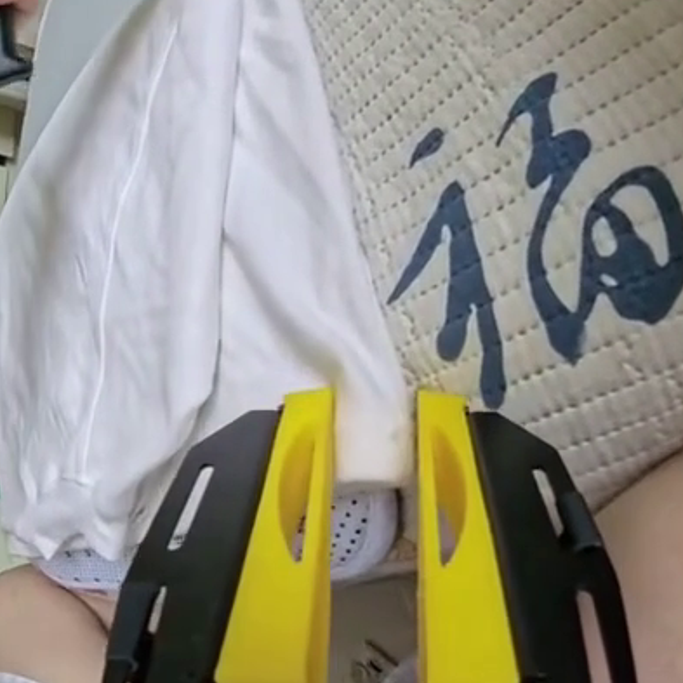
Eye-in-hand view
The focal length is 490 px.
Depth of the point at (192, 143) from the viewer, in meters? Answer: 0.273 m
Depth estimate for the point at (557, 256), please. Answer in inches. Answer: 6.4 in
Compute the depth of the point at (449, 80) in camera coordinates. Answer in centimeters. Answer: 20.1 cm
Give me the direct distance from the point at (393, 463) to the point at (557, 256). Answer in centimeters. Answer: 10.1 cm
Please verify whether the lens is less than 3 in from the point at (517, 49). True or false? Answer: false
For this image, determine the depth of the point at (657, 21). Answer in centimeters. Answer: 14.0 cm
